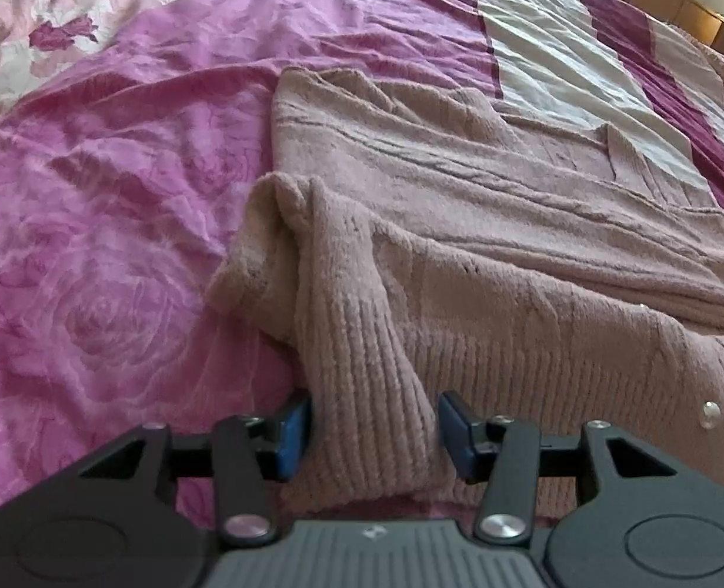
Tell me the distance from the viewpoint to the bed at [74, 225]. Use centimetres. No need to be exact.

20

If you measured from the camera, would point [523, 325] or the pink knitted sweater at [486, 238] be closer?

point [523, 325]

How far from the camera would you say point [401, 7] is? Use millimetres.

539

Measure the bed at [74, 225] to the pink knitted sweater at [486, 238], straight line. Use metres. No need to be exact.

0.23

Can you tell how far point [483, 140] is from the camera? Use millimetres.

327

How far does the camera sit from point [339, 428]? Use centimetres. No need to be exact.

13

